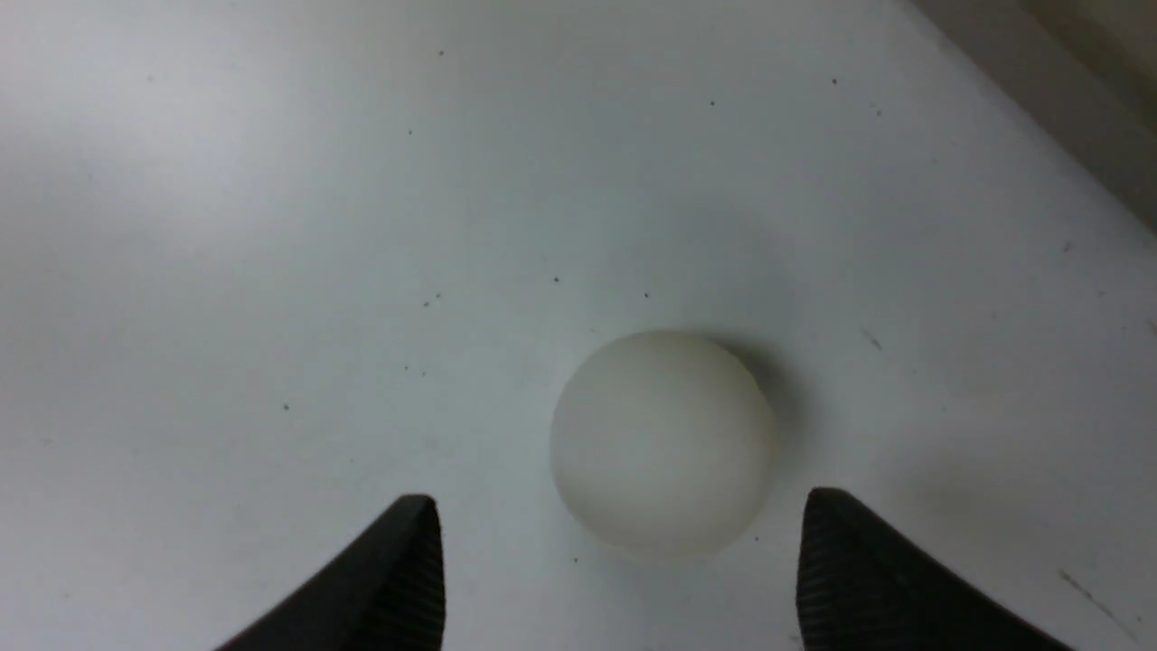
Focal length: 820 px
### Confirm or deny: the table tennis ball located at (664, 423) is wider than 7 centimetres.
No.

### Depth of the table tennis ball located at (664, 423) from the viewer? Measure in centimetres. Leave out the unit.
16.3

